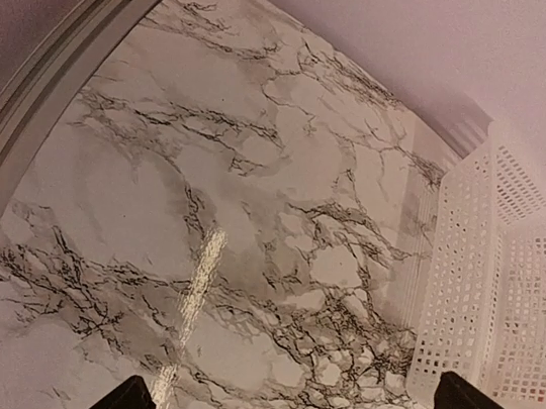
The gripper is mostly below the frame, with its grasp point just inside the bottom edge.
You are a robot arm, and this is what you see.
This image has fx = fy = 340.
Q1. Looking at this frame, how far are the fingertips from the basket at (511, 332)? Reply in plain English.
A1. 442 mm away.

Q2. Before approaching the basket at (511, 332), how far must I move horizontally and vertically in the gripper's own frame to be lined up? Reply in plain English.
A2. You'd move 308 mm to the right and 218 mm down.

